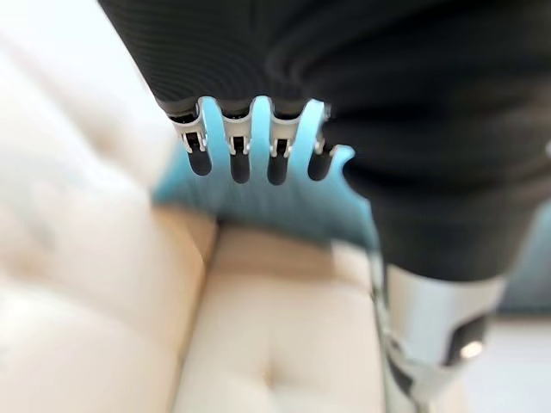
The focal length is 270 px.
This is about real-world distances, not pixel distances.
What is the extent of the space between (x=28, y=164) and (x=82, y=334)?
19.1 cm

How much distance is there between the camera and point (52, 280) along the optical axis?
0.284 meters

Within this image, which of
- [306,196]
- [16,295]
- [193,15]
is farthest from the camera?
[306,196]

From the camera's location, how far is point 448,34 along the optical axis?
1.57 inches

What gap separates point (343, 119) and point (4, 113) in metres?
0.354

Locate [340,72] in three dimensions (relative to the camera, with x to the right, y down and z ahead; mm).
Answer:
(12, -30, 54)

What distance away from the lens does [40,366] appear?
0.877 feet

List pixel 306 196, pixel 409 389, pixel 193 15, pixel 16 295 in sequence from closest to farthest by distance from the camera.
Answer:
pixel 193 15 < pixel 409 389 < pixel 16 295 < pixel 306 196

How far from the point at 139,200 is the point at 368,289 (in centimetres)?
41.4

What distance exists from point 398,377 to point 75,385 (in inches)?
13.26

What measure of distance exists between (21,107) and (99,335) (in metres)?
0.262

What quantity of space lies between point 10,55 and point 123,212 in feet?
0.635

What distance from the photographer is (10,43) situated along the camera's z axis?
26.6 centimetres

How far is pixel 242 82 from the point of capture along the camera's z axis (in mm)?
73

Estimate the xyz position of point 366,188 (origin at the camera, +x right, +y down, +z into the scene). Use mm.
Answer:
(25, -10, 80)

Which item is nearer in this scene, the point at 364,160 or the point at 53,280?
the point at 364,160

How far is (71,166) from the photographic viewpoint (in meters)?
0.311

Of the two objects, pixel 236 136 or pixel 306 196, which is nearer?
pixel 236 136

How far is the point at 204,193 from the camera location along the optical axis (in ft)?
1.572

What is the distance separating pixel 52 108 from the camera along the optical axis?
29.7cm

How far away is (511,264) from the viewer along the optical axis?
68mm

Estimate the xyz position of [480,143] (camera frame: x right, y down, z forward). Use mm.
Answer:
(33, -13, 45)

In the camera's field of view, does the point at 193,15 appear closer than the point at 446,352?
Yes
